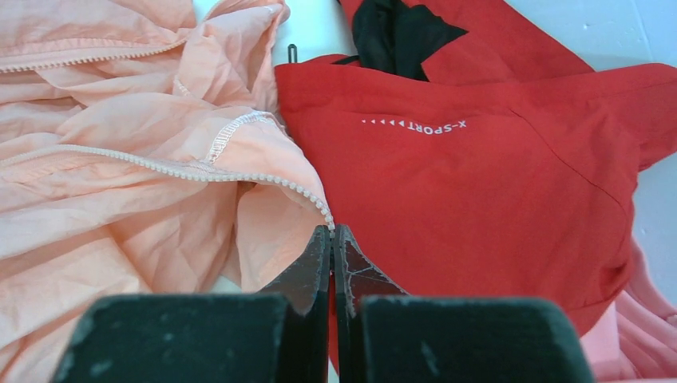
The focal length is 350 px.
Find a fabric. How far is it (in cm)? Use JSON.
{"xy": [504, 151], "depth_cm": 29.4}
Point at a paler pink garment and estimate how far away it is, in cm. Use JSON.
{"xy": [160, 187], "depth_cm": 21.0}
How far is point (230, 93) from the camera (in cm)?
27.0
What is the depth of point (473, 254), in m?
0.260
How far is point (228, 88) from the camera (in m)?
0.267
